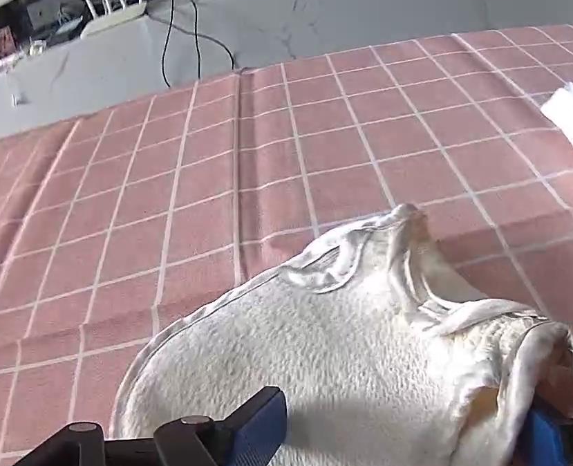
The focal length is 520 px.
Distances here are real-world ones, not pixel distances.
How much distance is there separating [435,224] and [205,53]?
126.6 cm

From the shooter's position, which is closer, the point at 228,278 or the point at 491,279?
the point at 491,279

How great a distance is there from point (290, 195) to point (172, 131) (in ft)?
0.48

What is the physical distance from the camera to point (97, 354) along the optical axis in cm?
21.5

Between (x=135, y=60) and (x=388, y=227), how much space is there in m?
1.34

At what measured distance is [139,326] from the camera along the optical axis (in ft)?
0.73

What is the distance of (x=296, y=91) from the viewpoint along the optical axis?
0.38m

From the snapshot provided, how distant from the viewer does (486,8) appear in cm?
131.1

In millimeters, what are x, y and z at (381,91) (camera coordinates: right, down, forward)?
(64, -100, 351)

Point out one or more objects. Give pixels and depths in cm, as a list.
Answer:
- pink tablecloth [45, 226]: 31.3 cm
- cream cloth [350, 365]: 16.1 cm

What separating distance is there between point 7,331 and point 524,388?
24.5 cm

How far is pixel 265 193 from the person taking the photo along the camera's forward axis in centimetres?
27.8

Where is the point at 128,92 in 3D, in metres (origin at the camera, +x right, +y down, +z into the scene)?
(-0.464, -0.400, 1.399)

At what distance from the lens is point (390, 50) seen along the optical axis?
0.41 metres

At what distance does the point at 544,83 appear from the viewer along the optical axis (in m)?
0.32

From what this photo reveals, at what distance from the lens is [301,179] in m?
0.28

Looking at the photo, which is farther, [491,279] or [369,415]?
[491,279]

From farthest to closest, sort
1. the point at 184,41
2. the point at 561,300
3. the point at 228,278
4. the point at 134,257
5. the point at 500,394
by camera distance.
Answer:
the point at 184,41, the point at 134,257, the point at 228,278, the point at 561,300, the point at 500,394
